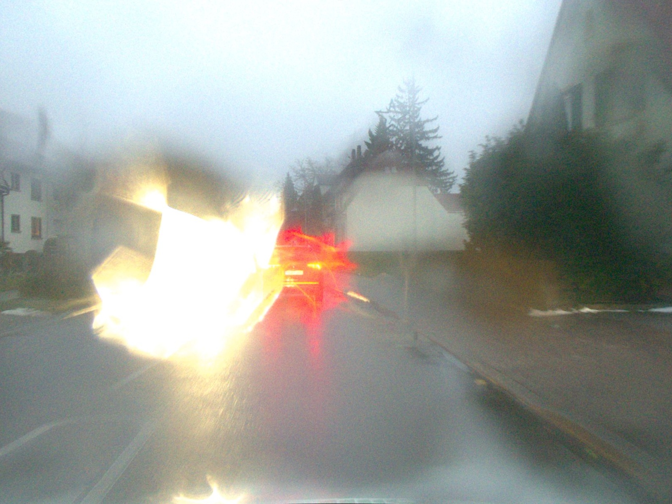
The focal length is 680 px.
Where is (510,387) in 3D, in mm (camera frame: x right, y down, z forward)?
(1946, 1449, 7590)

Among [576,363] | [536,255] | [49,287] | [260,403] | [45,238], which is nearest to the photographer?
[260,403]

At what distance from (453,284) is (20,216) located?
37449mm

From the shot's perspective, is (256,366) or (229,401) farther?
(256,366)

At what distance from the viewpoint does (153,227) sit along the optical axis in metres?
67.6

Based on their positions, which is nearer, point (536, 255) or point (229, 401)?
point (229, 401)

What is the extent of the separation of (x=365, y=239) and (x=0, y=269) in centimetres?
3484

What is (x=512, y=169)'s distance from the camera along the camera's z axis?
52.8ft

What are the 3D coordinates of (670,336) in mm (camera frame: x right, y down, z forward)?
(5214, 1248, 10568)

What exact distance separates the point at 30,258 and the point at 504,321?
4176cm

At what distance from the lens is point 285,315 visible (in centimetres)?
1910

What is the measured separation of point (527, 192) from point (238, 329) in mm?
6923

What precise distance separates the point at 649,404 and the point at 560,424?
3.18 ft

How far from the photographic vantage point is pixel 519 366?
28.7ft

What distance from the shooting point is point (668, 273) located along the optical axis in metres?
15.1

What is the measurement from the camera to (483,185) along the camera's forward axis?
16.7 m

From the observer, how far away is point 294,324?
1912cm

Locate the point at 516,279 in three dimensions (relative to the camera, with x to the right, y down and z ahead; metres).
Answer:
(4.07, 0.58, 15.28)

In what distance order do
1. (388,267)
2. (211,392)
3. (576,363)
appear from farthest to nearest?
(388,267), (576,363), (211,392)

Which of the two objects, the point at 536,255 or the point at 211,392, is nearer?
the point at 211,392

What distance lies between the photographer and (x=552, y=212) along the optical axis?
14.7m

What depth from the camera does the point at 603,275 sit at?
46.3 ft

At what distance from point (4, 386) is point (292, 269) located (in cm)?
1134
